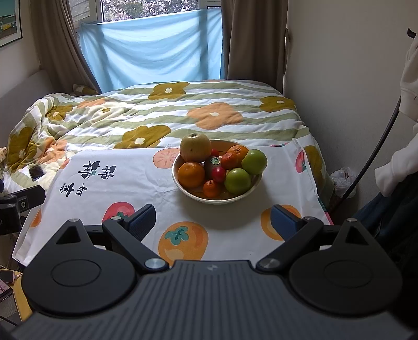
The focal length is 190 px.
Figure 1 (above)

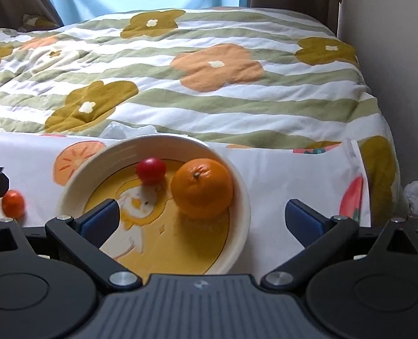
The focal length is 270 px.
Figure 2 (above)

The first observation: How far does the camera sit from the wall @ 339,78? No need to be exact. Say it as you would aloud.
Thirty inches
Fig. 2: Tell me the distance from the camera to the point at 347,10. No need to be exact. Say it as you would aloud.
Thirty-eight inches
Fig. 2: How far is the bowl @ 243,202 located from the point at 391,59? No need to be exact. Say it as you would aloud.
Thirty-five inches
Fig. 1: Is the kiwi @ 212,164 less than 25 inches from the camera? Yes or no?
Yes
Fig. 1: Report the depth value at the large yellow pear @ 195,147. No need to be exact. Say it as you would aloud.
Sixteen inches
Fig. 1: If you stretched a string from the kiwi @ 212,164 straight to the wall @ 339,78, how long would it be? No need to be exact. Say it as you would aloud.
Thirty-four inches
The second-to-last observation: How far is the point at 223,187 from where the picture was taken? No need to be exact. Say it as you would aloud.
Sixteen inches
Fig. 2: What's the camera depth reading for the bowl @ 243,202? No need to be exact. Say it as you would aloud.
Ten inches
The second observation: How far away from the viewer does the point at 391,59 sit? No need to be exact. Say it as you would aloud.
Twenty-nine inches
